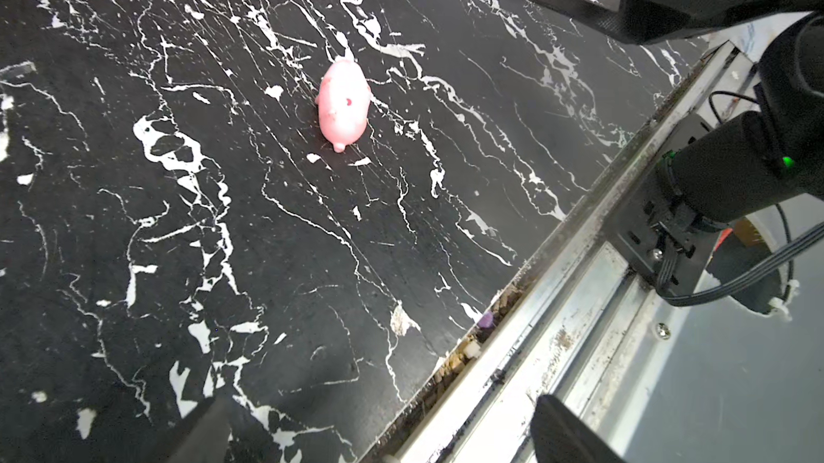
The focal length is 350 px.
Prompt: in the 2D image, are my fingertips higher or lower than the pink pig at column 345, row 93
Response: lower

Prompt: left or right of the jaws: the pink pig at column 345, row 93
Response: left

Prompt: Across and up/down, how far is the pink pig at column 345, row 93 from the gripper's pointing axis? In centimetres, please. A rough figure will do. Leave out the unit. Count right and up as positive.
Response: -2, 5

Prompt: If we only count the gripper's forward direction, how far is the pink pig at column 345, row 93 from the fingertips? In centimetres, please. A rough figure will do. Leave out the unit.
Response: 15

